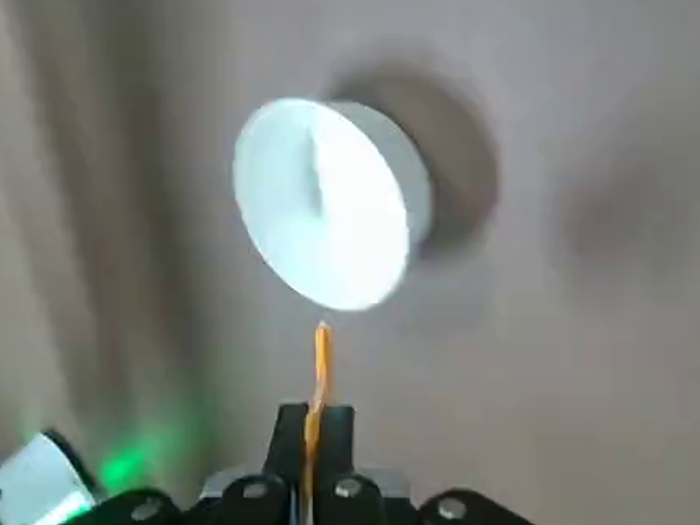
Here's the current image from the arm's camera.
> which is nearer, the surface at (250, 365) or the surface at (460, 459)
surface at (460, 459)
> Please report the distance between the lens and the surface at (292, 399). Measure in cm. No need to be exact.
50
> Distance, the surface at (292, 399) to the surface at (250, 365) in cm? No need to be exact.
5
